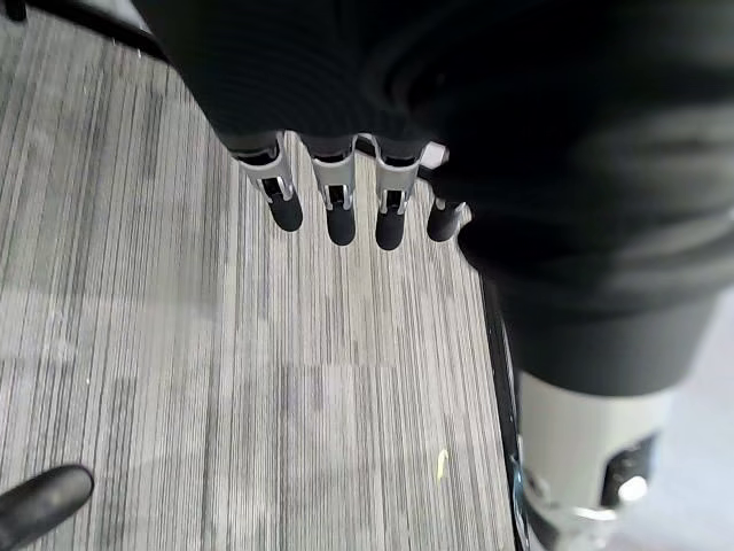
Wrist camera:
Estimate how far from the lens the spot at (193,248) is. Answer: 23.0 in
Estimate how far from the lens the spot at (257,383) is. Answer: 23.6 in
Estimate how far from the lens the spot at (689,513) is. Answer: 26.1 in
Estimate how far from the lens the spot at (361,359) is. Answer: 29.2 in
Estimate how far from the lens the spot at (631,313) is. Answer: 2.7 in
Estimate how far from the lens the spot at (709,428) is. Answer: 26.1 in
